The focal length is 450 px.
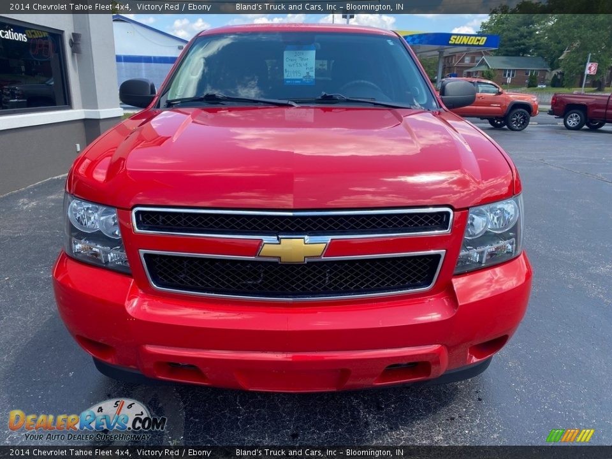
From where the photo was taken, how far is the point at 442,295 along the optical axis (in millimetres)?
1769

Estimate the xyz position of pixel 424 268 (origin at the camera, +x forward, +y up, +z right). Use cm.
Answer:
(176, -15, 47)

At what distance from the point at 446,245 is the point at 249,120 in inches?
46.0

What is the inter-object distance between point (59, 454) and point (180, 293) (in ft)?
3.36

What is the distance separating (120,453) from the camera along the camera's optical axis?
6.64 ft

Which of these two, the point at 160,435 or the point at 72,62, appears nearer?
the point at 160,435

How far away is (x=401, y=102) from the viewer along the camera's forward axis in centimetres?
284

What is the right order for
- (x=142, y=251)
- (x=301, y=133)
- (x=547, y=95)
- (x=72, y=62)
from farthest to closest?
(x=547, y=95), (x=72, y=62), (x=301, y=133), (x=142, y=251)

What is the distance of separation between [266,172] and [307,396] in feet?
4.33

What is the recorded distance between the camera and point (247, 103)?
2.68 meters

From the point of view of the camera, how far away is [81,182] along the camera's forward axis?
1.85 meters

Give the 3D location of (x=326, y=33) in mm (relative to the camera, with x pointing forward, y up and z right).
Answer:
(3266, 1437, 152)

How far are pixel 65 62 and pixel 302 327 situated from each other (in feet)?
25.2

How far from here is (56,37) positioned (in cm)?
724

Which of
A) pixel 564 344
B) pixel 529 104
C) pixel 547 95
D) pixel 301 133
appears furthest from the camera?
pixel 547 95

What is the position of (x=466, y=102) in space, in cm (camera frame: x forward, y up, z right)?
(344, 98, 124)

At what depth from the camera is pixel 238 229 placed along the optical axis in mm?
1654

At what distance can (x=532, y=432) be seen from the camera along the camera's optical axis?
215 centimetres

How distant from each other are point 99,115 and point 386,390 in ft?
24.2

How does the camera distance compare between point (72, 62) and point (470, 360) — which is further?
point (72, 62)

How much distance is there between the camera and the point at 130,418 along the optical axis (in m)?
2.21

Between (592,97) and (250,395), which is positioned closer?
(250,395)

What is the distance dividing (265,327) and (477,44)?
2752 cm
